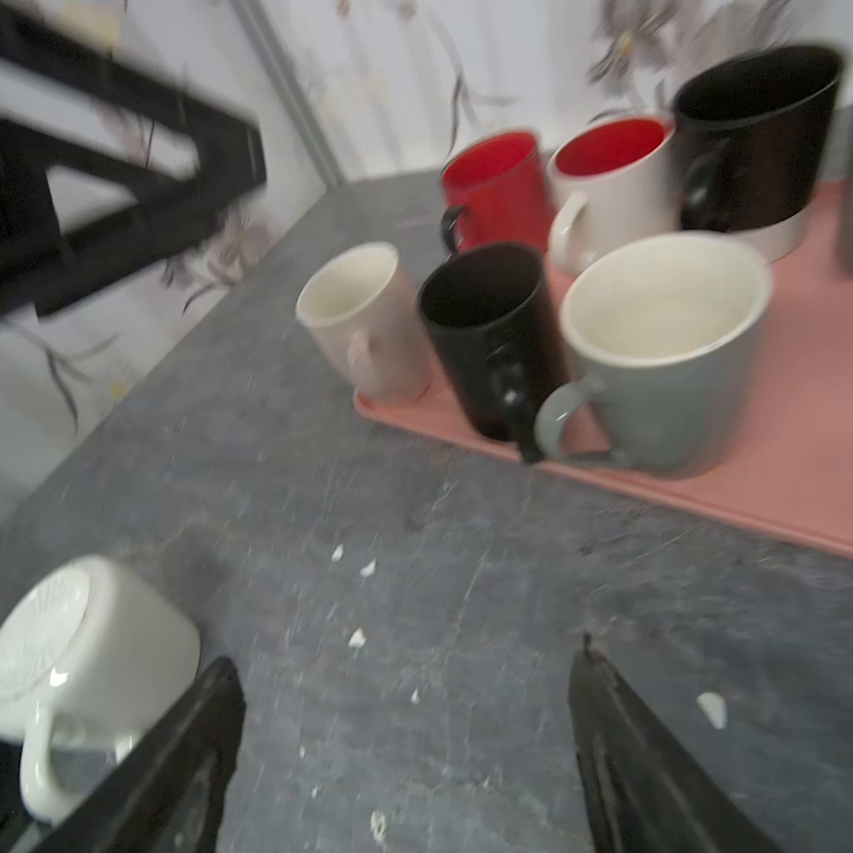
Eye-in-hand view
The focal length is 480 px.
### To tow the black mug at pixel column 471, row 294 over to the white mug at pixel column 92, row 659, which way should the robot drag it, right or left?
left

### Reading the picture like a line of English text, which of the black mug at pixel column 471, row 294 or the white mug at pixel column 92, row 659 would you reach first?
the white mug

